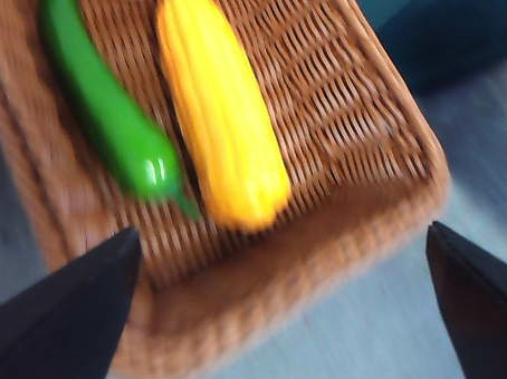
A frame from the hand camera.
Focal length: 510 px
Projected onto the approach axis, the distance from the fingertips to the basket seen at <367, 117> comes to seventeen centimetres.
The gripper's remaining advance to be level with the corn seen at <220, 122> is twelve centimetres.
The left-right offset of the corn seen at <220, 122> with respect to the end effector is three centimetres to the left.
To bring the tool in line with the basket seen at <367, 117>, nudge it right.
